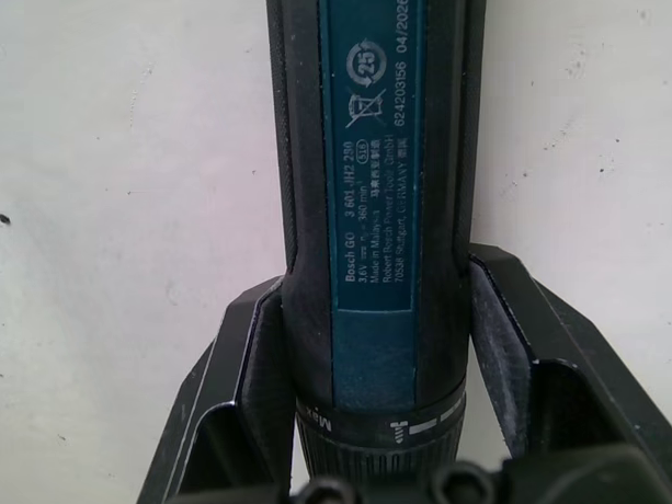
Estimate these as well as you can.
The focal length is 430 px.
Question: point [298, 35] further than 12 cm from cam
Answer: no

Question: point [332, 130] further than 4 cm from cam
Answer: yes

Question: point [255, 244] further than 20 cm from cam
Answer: no

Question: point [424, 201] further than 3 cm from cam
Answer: yes

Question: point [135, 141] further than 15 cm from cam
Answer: no

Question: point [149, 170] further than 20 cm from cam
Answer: no

